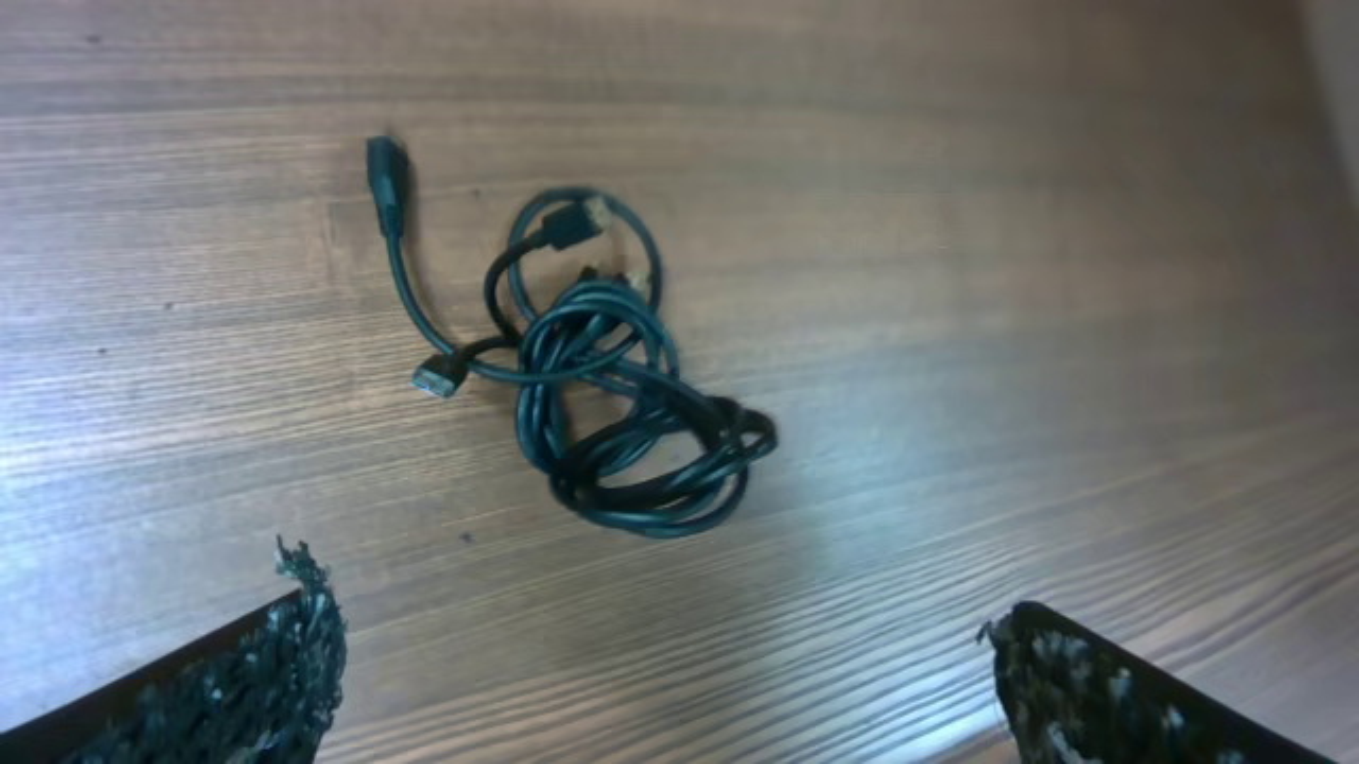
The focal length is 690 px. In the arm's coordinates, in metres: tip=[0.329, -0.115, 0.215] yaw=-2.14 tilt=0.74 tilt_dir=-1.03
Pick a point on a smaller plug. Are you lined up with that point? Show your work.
Smaller plug: at (436, 378)
Going straight down, the gripper lands at: (480, 551)
Error right in the image ≈ -0.025 m
Error up in the image ≈ 0.076 m
Image right, in the arm's axes = (cos(yaw), sin(yaw)) = (cos(-2.14), sin(-2.14)) = (-0.539, -0.842)
Image up, in the arm's axes = (-sin(yaw), cos(yaw)) = (0.842, -0.539)
Move = error right × image right + error up × image up = -0.025 × (-0.539, -0.842) + 0.076 × (0.842, -0.539) = (0.077, -0.020) m
New position = tip + move = (0.329, -0.115) + (0.077, -0.020) = (0.406, -0.135) m
Length of the move = √(0.077² + (-0.020)²) = 0.080 m
Lined up (within 0.02 m)? 0.080 ≥ 0.02, so no
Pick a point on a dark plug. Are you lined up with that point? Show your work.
Dark plug: at (385, 175)
Going straight down, the gripper lands at: (480, 551)
Error right in the image ≈ -0.054 m
Error up in the image ≈ 0.162 m
Image right, in the arm's axes = (cos(yaw), sin(yaw)) = (cos(-2.14), sin(-2.14)) = (-0.539, -0.842)
Image up, in the arm's axes = (-sin(yaw), cos(yaw)) = (0.842, -0.539)
Move = error right × image right + error up × image up = -0.054 × (-0.539, -0.842) + 0.162 × (0.842, -0.539) = (0.166, -0.042) m
New position = tip + move = (0.329, -0.115) + (0.166, -0.042) = (0.495, -0.157) m
Length of the move = √(0.166² + (-0.042)²) = 0.171 m
Lined up (within 0.02 m)? 0.171 ≥ 0.02, so no
